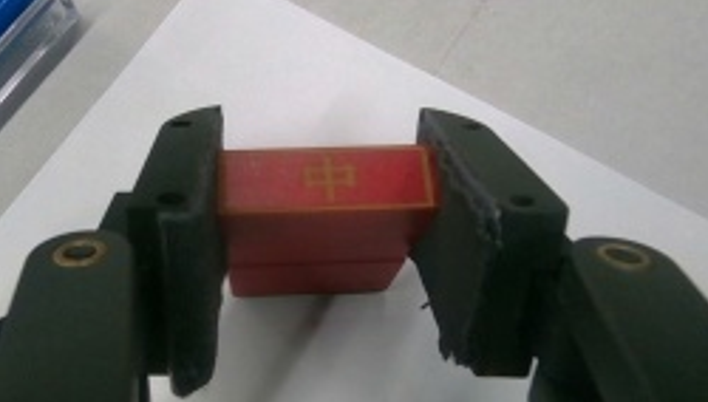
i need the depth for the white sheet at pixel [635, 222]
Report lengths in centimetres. 14.1 centimetres
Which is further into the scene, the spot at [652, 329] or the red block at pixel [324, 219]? the red block at pixel [324, 219]
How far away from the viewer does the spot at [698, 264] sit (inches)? 5.5 inches
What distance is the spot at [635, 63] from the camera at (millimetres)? 155 millimetres
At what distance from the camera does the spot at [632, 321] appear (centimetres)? 7.0 centimetres
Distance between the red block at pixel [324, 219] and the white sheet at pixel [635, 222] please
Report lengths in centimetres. 7.7 centimetres
